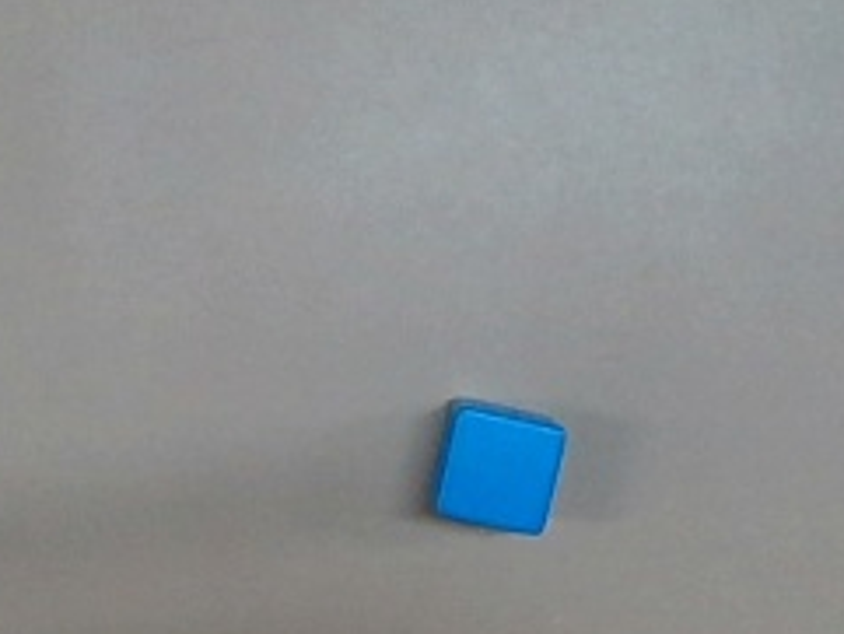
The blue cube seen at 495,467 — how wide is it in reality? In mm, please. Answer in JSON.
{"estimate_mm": 53}
